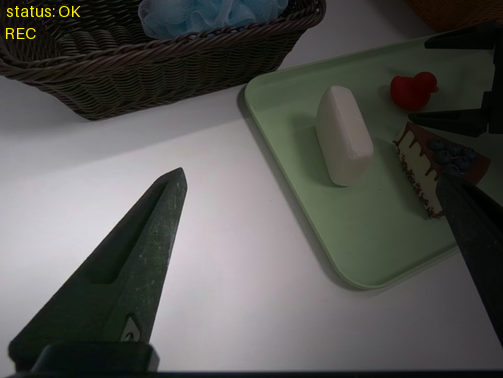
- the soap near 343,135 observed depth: 31 cm.
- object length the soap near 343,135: 9 cm.
